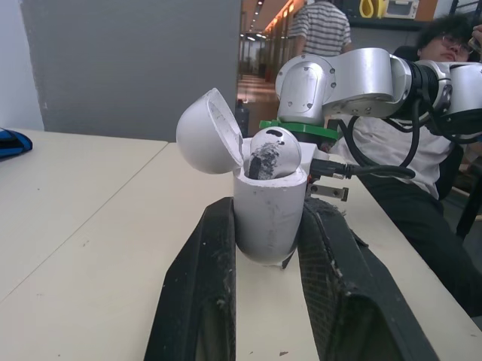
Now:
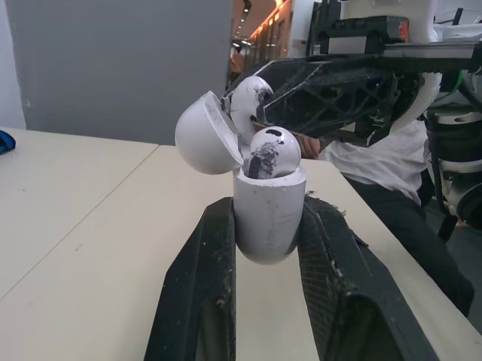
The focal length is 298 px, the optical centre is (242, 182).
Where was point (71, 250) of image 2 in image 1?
[79, 247]
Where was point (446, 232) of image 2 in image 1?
[466, 225]
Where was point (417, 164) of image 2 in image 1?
[434, 155]
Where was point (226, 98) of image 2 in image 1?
moved
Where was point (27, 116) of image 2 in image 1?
[45, 119]
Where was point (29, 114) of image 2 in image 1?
[47, 116]
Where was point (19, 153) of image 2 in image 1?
[35, 153]
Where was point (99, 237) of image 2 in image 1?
[105, 234]
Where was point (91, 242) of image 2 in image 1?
[98, 239]
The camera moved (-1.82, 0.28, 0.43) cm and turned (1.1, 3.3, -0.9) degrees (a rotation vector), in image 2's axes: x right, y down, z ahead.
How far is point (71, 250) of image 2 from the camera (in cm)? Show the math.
In image 1: (79, 247)
Lens distortion: small
Without the rotation = (79, 247) rotated by (-1.1, -3.3, 0.9) degrees = (54, 253)
Shift in x = 54 − 71 = -17 px
Pixels from centre = 54 − 242 = -188 px
Depth = (focal length × move right − pixels from centre × move ahead) / shift = (298 × (-1.82) − (-188) × 0.43) / (-17) = (-542.36 − (-80.84)) / (-17) = -461.52 / (-17) = 27.1 cm
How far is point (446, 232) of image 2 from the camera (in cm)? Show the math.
In image 1: (466, 225)
Lens distortion: small
Without the rotation = (466, 225) rotated by (-1.1, -3.3, 0.9) degrees = (440, 232)
Shift in x = 440 − 446 = -6 px, too small to triangulate
Depth by eye ≈ 93.8 cm
